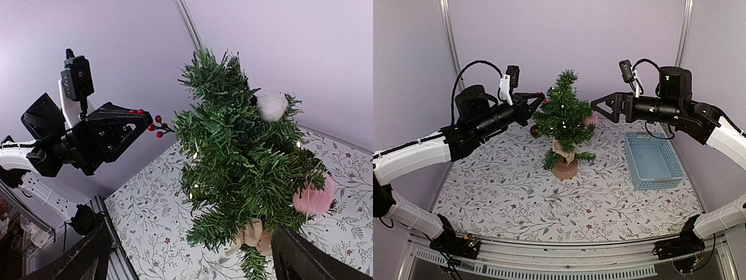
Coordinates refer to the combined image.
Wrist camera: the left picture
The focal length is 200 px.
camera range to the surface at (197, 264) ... 43 centimeters
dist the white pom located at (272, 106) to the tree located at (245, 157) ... 7 centimeters
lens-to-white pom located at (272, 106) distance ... 21 centimeters
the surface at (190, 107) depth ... 92 centimeters
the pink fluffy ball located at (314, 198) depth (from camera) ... 19 centimeters
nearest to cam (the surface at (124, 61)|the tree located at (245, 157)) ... The tree located at (245, 157)
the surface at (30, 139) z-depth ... 57 centimeters
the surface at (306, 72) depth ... 50 centimeters
